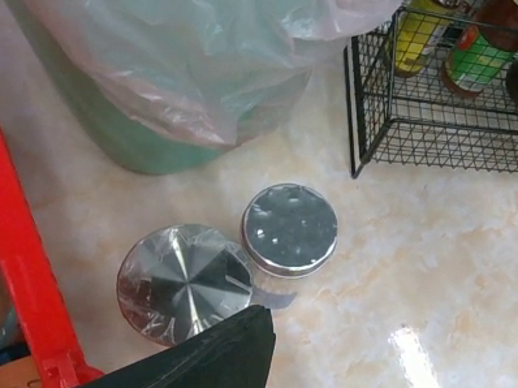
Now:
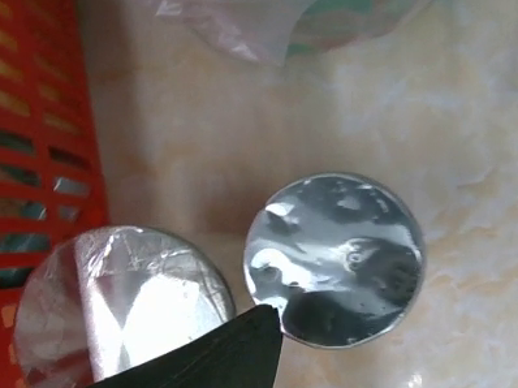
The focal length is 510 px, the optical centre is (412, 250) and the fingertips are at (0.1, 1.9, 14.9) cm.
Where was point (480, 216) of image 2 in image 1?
[338, 248]
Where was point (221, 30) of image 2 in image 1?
[204, 125]
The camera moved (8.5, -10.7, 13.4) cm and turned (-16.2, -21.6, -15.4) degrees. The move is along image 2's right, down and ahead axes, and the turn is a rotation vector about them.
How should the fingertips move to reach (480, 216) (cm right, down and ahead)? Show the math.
In image 1: (338, 248)
Lens distortion: small
Corrected for the turn = (338, 248) rotated by (16.2, 21.6, 15.4) degrees = (557, 104)
Shift in y = 104 - 216 = -112 px
Pixels from centre = 104 - 250 = -146 px
Depth = (focal length × move down - pixels from centre × move ahead) / shift = (510 × (-10.7) - (-146) × 13.4) / (-112) = (-5457 - (-1956.4)) / (-112) = -3500.6 / (-112) = 31.3 cm
Right of the camera = (x - centre x) × depth / focal length = (480 - 412) × 31.3 / 510 = 4.2 cm
Down from the camera = (y - centre y) × depth / focal length = (216 - 250) × 31.3 / 510 = -2.1 cm
Offset = (right, down, depth) - fingertips = (4.2, -2.1, 31.3) - (0.1, 1.9, 14.9) = (4.1, -4.0, 16.4) cm
Would the fingertips close on that exact spot? no
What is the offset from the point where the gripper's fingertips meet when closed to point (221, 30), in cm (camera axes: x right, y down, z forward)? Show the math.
In image 1: (204, 125)
Lens distortion: small
Corrected for the turn = (204, 125) rotated by (16.2, 21.6, 15.4) degrees = (456, -59)
Shift in x = 456 - 221 = 235 px
Pixels from centre = 456 - 412 = 44 px
Depth = (focal length × move right - pixels from centre × move ahead) / shift = (510 × 8.5 - 44 × 13.4) / 235 = (4335 - 589.6) / 235 = 3745.4 / 235 = 15.9 cm
Right of the camera = (x - centre x) × depth / focal length = (221 - 412) × 15.9 / 510 = -6.0 cm
Down from the camera = (y - centre y) × depth / focal length = (30 - 250) × 15.9 / 510 = -6.9 cm
Offset = (right, down, depth) - fingertips = (-6.0, -6.9, 15.9) - (0.1, 1.9, 14.9) = (-6.1, -8.8, 1.0) cm
Would the fingertips close on that exact spot? no
